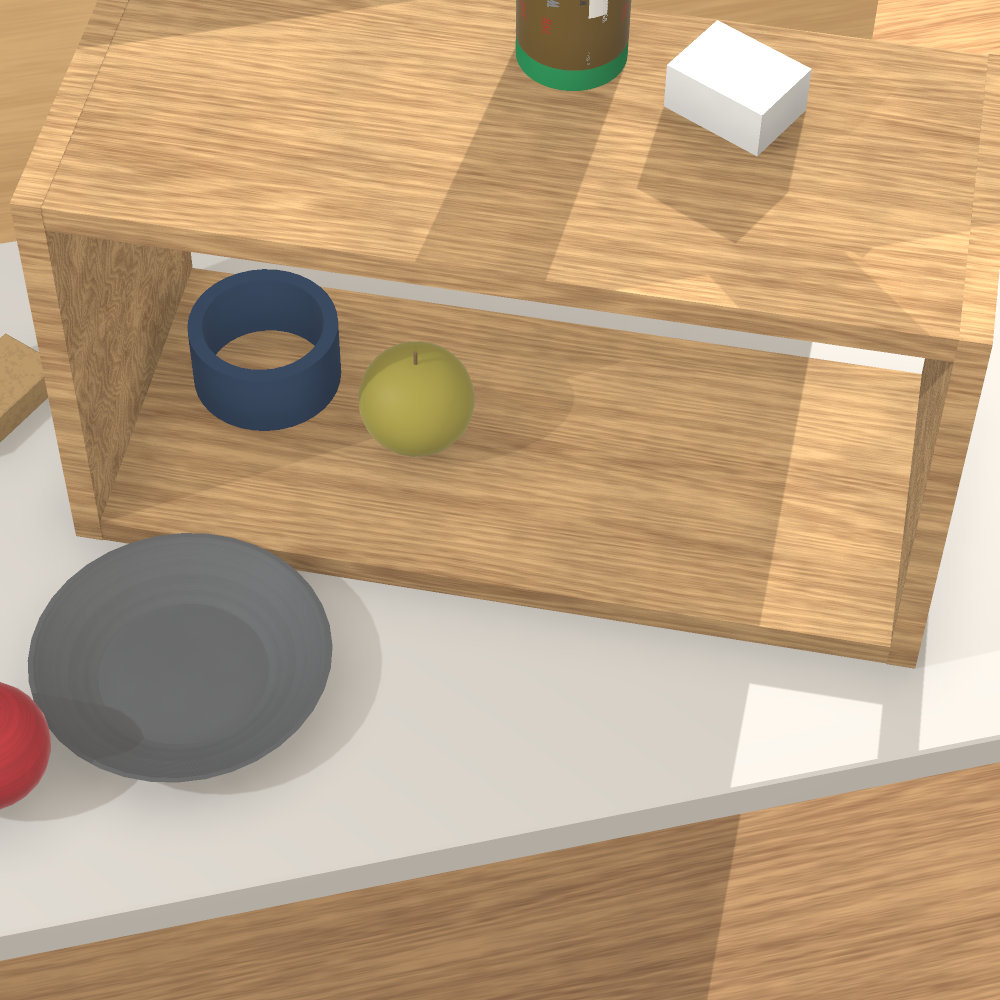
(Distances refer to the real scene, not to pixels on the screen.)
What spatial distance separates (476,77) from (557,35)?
0.194 ft

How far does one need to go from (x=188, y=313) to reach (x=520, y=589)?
30.8 centimetres

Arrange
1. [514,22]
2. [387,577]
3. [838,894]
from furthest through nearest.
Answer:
[838,894] → [387,577] → [514,22]

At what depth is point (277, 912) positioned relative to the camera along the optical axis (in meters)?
2.223

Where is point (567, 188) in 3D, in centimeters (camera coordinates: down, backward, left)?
(-16.5, -135.4, -3.6)

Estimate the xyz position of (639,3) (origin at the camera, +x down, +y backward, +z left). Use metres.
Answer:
(-0.396, -2.032, -0.111)

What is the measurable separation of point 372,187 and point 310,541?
27.5cm

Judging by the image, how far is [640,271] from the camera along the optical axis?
1.316m

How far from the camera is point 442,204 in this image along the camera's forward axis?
1.345 meters

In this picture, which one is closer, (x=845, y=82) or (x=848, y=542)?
(x=845, y=82)

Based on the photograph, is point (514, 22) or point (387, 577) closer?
point (514, 22)

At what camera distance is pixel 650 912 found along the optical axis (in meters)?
2.226

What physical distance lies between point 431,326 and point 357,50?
275 millimetres

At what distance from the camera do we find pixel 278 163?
1.363 meters

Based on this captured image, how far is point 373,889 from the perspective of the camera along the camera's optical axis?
2.238 metres

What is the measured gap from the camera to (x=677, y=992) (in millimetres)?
2178

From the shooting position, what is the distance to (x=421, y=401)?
5.046 feet
